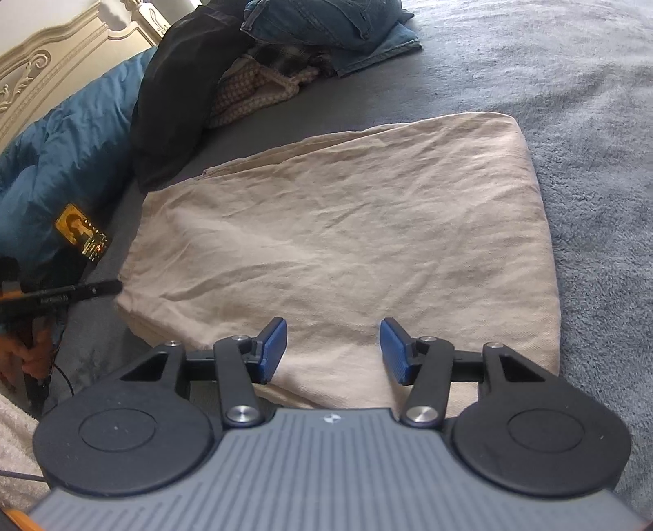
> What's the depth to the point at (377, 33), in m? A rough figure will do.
around 0.36 m
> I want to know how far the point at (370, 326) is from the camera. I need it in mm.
around 155 mm
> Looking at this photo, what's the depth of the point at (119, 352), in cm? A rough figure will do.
around 32 cm
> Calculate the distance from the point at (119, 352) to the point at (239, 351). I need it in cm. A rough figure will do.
around 36 cm
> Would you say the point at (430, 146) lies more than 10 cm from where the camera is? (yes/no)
yes
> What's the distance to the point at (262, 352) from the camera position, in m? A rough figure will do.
around 0.10 m
